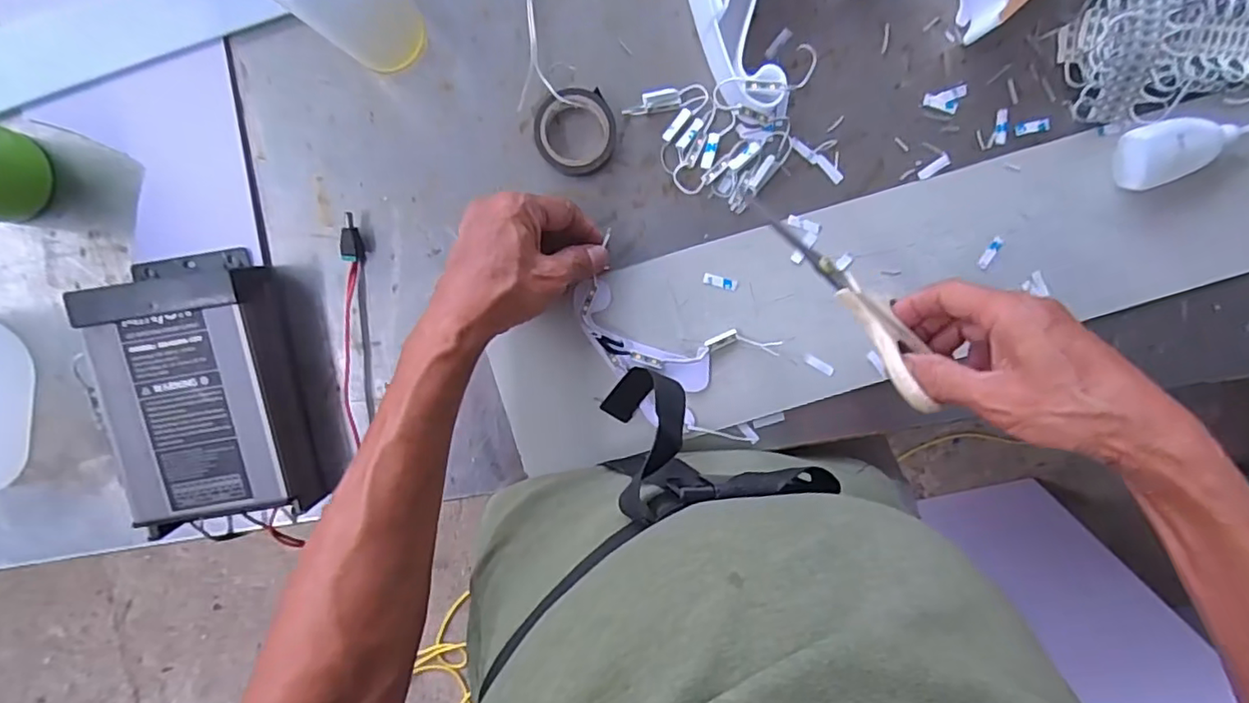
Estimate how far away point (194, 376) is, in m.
0.397
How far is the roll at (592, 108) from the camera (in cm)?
43.0
